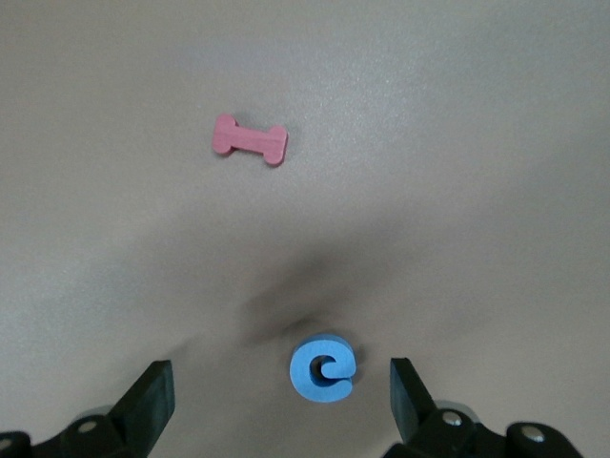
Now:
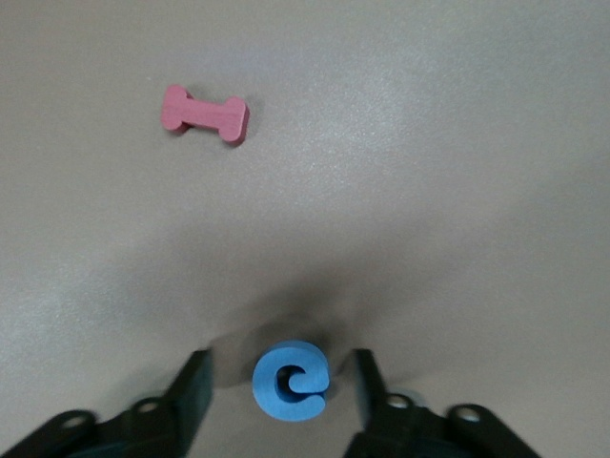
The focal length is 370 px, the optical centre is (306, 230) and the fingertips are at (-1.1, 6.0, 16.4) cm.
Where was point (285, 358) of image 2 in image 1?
[318, 349]
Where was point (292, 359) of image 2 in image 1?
[324, 350]
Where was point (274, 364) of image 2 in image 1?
[309, 354]
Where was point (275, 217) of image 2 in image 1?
[305, 222]
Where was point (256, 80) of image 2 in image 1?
[293, 108]
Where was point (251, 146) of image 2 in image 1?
[289, 166]
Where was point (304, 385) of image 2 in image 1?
[334, 372]
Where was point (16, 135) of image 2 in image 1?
[80, 155]
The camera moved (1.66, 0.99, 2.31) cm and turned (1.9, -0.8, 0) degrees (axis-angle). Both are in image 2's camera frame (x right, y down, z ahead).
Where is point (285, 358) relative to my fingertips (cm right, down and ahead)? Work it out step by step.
Same point in image 1: (318, 349)
Lens distortion: small
With the camera's turn undone = (318, 349) rotated by (-1.9, 0.8, 0) degrees = (323, 363)
Disparity in x = 323 - 285 = 38 px
Pixels from centre = 323 - 306 = 17 px
Depth = (focal length * move right - pixels from centre * move ahead) / disparity = (370 * 1.66 - 17 * 2.31) / 38 = (614.2 - 39.27) / 38 = 574.93 / 38 = 15.1 cm
Right of the camera = (x - centre x) * depth / focal length = (285 - 306) * 15.1 / 370 = -0.9 cm
Down from the camera = (y - centre y) * depth / focal length = (358 - 230) * 15.1 / 370 = 5.2 cm
Offset = (right, down, depth) - fingertips = (-0.9, 5.2, 15.1) - (-1.1, 6.0, 16.4) = (0.2, -0.8, -1.3) cm
If I closed now, would that point be between the fingertips? yes
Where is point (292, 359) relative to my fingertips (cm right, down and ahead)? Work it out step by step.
Same point in image 1: (324, 350)
Lens distortion: small
With the camera's turn undone = (324, 350) rotated by (-1.9, 0.8, 0) degrees = (329, 364)
Disparity in x = 329 - 292 = 37 px
Pixels from centre = 329 - 306 = 23 px
Depth = (focal length * move right - pixels from centre * move ahead) / disparity = (370 * 1.66 - 23 * 2.31) / 37 = (614.2 - 53.13) / 37 = 561.07 / 37 = 15.2 cm
Right of the camera = (x - centre x) * depth / focal length = (292 - 306) * 15.2 / 370 = -0.6 cm
Down from the camera = (y - centre y) * depth / focal length = (359 - 230) * 15.2 / 370 = 5.3 cm
Offset = (right, down, depth) - fingertips = (-0.6, 5.3, 15.2) - (-1.1, 6.0, 16.4) = (0.5, -0.7, -1.2) cm
If I closed now, would that point be between the fingertips? yes
